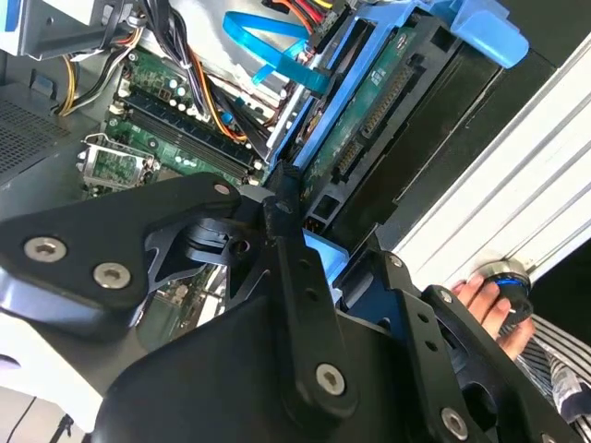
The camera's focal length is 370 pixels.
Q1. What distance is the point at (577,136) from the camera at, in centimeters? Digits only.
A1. 36.4

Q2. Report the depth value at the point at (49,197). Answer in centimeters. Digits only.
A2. 35.3

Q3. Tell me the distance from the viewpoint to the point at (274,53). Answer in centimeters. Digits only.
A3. 17.1

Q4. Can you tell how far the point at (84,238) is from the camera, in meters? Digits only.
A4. 0.073

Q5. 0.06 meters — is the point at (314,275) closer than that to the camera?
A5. No.

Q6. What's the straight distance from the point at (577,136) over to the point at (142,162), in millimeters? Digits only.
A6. 448

